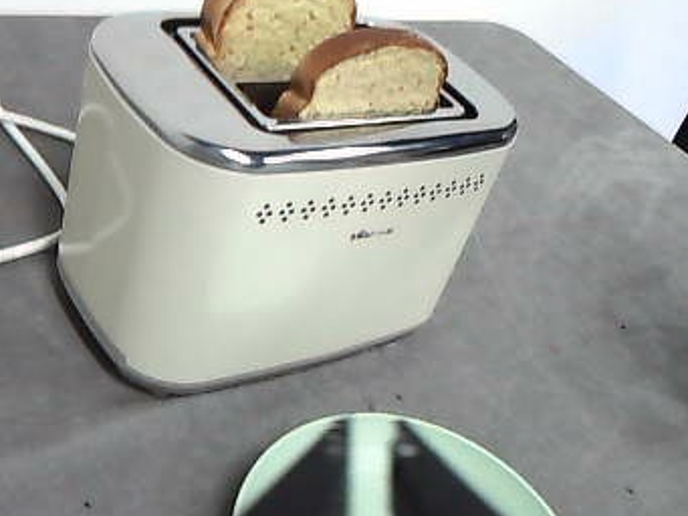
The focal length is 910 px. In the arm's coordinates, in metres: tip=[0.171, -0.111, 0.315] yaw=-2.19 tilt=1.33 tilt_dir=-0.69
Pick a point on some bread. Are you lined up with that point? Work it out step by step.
Bread: pixel (364, 81)
Spot straight below the gripper: below the picture
Offset right in the picture ≈ 0.024 m
Offset up in the picture ≈ 0.370 m
Picture right, in the arm's axes = (cos(yaw), sin(yaw)) = (cos(-2.19), sin(-2.19)) = (-0.580, -0.814)
Picture up, in the arm's axes = (-sin(yaw), cos(yaw)) = (0.814, -0.580)
Move = offset right × picture right + offset up × picture up = 0.024 × (-0.580, -0.814) + 0.370 × (0.814, -0.580) = (0.287, -0.234) m
Goal = tip + move = (0.171, -0.111) + (0.287, -0.234) = (0.458, -0.345) m
Distance to move = √(0.287² + (-0.234)²) = 0.370 m
Lined up (within 0.02 m)? 0.370 ≥ 0.02, so no
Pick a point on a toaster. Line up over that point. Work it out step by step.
Toaster: pixel (275, 214)
Spot straight below the gripper: below the picture
Offset right in the picture ≈ -0.005 m
Offset up in the picture ≈ 0.315 m
Picture right, in the arm's axes = (cos(yaw), sin(yaw)) = (cos(-2.19), sin(-2.19)) = (-0.580, -0.814)
Picture up, in the arm's axes = (-sin(yaw), cos(yaw)) = (0.814, -0.580)
Move = offset right × picture right + offset up × picture up = -0.005 × (-0.580, -0.814) + 0.315 × (0.814, -0.580) = (0.259, -0.179) m
Goal = tip + move = (0.171, -0.111) + (0.259, -0.179) = (0.430, -0.290) m
Distance to move = √(0.259² + (-0.179)²) = 0.315 m
Already lined up (within 0.02 m)? 0.315 ≥ 0.02, so no
